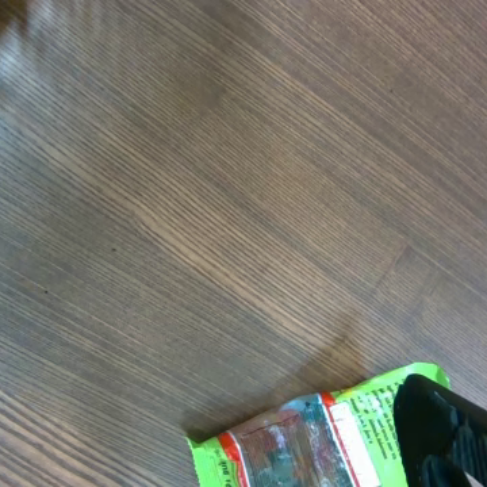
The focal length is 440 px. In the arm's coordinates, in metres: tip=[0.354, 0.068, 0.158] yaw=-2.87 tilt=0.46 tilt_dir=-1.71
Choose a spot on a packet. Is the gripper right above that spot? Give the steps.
Packet: at (321, 441)
Where the gripper would land: (122, 291)
Gap right in the image: about 0.122 m
Gap up in the image: about -0.092 m
Image right, in the arm's axes = (cos(yaw), sin(yaw)) = (cos(-2.87), sin(-2.87)) = (-0.963, -0.268)
Image up, in the arm's axes = (-sin(yaw), cos(yaw)) = (0.268, -0.963)
Move = gap right * image right + gap up * image up = 0.122 * (-0.963, -0.268) + (-0.092) * (0.268, -0.963) = (-0.142, 0.056) m
Goal = tip + move = (0.354, 0.068) + (-0.142, 0.056) = (0.212, 0.124) m
Length of the move = sqrt((-0.142)^2 + 0.056^2) = 0.153 m
Lined up (within 0.02 m)? 0.153 >= 0.02, so no
